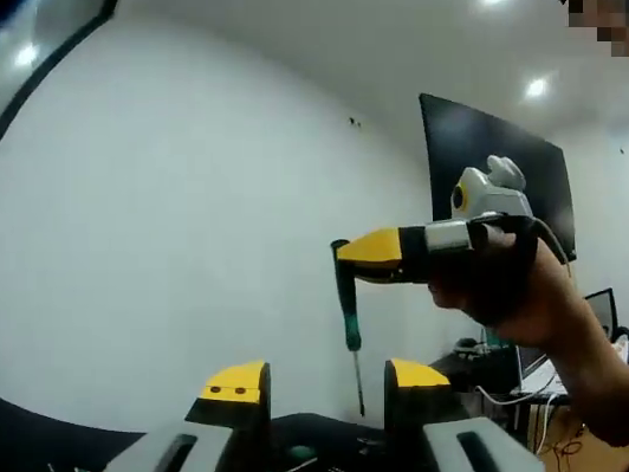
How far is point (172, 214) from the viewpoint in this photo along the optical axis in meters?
0.646

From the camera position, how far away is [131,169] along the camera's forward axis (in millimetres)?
583

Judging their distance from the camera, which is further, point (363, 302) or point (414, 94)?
point (414, 94)

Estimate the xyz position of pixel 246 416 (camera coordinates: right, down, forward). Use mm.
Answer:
(-22, 56, 61)

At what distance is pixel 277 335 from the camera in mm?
753

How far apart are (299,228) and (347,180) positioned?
450 mm

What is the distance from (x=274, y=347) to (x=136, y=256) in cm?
50.0

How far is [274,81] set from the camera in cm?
113.2

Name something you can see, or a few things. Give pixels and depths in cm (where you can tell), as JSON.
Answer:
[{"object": "screwdriver", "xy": [351, 311]}, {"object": "dark screen", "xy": [473, 141], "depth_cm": 44.5}]

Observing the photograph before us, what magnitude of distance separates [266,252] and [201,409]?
2.541 ft

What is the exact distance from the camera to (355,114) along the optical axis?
1570 millimetres

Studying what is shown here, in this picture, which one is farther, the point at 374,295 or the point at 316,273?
the point at 374,295

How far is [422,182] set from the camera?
197.4 cm

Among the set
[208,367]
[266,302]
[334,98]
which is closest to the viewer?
[208,367]

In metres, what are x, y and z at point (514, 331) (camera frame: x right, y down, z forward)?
(0.181, 0.084, 0.160)

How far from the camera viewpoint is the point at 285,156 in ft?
3.325

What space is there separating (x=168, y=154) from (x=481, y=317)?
86.7 cm

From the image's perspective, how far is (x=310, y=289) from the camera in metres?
0.898
